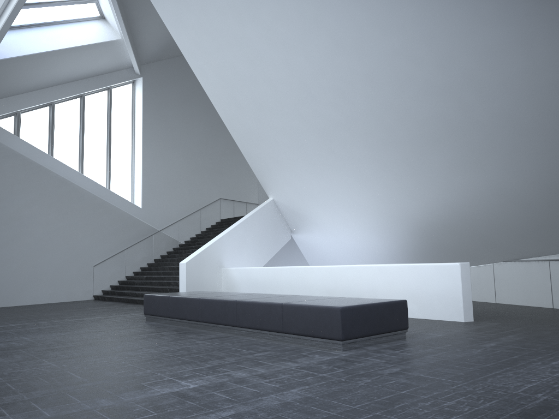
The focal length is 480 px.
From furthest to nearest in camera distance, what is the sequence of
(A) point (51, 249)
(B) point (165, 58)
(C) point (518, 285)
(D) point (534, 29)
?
(B) point (165, 58)
(A) point (51, 249)
(C) point (518, 285)
(D) point (534, 29)

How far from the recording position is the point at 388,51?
940 centimetres

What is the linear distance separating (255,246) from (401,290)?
7975 millimetres

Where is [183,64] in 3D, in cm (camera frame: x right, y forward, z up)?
(-472, 2372, 713)

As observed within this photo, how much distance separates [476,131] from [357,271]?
3.89m

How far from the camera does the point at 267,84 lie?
1287 cm

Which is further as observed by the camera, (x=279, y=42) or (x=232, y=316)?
(x=279, y=42)

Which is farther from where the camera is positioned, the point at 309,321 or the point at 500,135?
the point at 500,135

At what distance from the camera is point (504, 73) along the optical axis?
8.21 meters

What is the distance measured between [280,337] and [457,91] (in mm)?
5660

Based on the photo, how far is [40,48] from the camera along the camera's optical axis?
15635mm

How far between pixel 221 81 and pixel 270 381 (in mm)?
11061

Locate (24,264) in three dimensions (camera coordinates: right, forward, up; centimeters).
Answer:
(-862, 1639, -186)

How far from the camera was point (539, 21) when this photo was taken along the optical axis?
7163 millimetres

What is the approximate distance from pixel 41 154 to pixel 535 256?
15.9 metres

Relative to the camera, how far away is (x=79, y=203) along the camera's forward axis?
18331mm

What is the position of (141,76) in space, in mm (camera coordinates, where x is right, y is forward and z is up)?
(-6119, 21405, 5901)

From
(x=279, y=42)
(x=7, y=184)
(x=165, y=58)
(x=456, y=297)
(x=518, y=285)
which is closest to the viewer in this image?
(x=456, y=297)

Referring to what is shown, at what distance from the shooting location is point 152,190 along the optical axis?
21.4 m

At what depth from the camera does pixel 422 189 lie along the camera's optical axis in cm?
1226

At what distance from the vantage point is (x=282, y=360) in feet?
18.9

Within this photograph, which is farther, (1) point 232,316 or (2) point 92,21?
(2) point 92,21

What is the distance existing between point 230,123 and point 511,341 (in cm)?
1149
